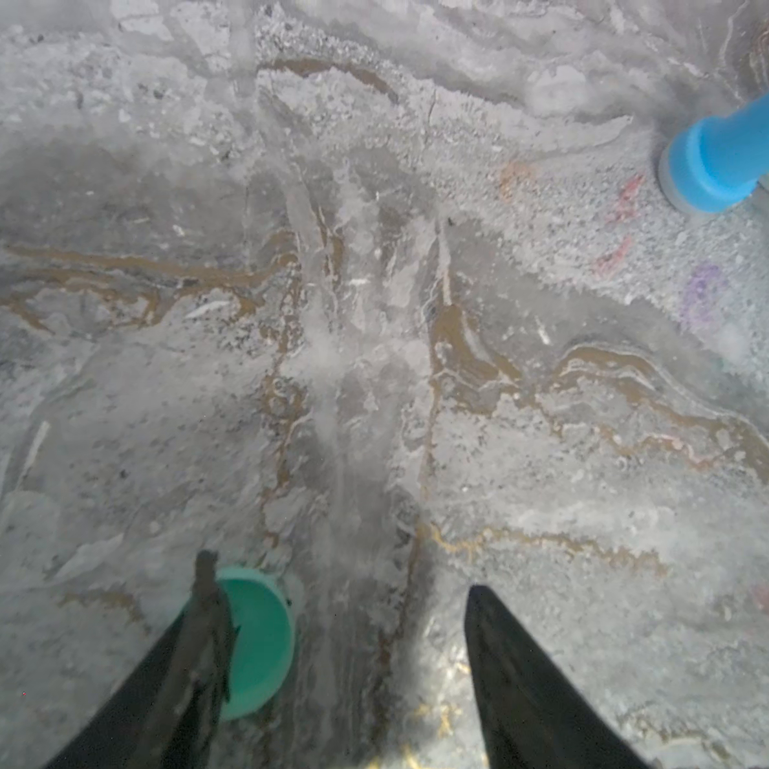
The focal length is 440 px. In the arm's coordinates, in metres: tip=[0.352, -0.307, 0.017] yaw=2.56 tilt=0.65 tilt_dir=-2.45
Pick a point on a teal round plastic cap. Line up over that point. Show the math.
Teal round plastic cap: at (260, 639)
Where the gripper would land: (342, 602)
Error right in the picture ~ -0.019 m
Error up in the picture ~ -0.004 m
Picture right, in the arm's axes = (cos(yaw), sin(yaw)) = (cos(2.56), sin(2.56)) = (-0.836, 0.549)
Picture up, in the arm's axes = (-sin(yaw), cos(yaw)) = (-0.549, -0.836)
Move = error right * picture right + error up * picture up = -0.019 * (-0.836, 0.549) + (-0.004) * (-0.549, -0.836) = (0.018, -0.007) m
Goal = tip + move = (0.352, -0.307) + (0.018, -0.007) = (0.370, -0.314) m
Distance to move = sqrt(0.018**2 + (-0.007)**2) = 0.019 m
Lined up before moving (within 0.02 m)? 0.019 < 0.02, so yes
